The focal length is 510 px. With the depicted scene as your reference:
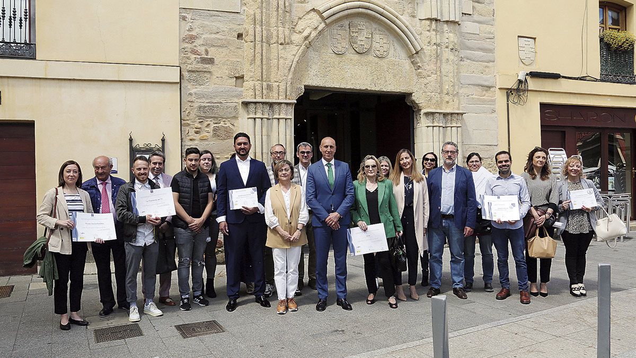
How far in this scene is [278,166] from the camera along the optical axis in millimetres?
5746

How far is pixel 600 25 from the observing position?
12.3 meters

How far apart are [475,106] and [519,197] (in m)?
4.83

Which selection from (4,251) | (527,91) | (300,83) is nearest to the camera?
(4,251)

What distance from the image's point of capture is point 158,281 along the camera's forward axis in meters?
7.31

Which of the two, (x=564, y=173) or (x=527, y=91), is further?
(x=527, y=91)

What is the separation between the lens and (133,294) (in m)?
5.46

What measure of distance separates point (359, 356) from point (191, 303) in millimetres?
2615

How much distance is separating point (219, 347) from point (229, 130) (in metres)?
4.70

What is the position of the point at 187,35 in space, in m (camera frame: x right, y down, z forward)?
(-2.14, -2.34, 8.33)

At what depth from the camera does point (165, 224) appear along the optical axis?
5574 mm

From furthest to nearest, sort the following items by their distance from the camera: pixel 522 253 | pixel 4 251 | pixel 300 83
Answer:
pixel 300 83 > pixel 4 251 > pixel 522 253

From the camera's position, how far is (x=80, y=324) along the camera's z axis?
520 centimetres

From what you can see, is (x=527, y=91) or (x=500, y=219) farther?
(x=527, y=91)

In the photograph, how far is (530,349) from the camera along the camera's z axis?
4301 mm

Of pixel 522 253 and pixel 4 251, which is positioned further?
pixel 4 251

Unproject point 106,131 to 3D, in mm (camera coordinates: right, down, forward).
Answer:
(-3254, -735, 7840)

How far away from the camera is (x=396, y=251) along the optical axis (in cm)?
591

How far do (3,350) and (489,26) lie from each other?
32.9 ft

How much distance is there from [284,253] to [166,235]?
1360mm

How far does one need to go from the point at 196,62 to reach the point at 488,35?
240 inches

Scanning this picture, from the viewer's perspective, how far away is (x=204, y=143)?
8398mm

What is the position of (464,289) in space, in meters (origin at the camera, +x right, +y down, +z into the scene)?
(1.89, 1.42, 6.57)
